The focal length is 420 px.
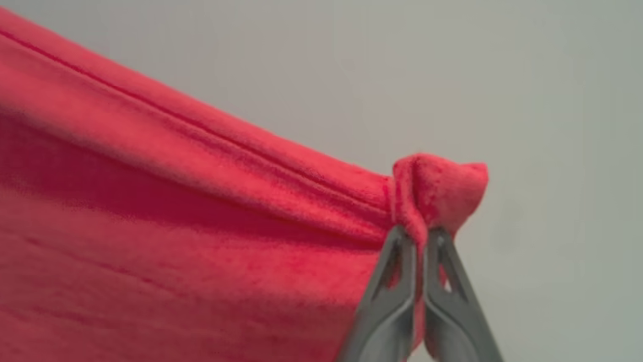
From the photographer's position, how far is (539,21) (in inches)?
7.71

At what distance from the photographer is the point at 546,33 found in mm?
195

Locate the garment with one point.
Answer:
(77, 252)

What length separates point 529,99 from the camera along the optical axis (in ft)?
0.727

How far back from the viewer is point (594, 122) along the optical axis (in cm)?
20.2

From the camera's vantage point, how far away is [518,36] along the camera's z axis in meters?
0.209

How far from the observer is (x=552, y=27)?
0.192 metres

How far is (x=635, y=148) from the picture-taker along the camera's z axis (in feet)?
0.653
